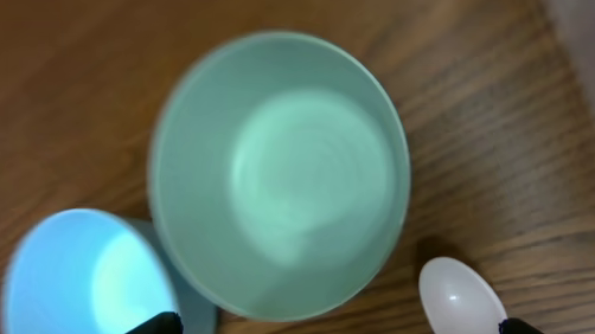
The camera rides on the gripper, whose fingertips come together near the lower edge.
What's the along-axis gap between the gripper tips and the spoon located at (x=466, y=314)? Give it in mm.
62

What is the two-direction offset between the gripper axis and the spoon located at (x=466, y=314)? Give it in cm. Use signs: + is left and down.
-6, 5

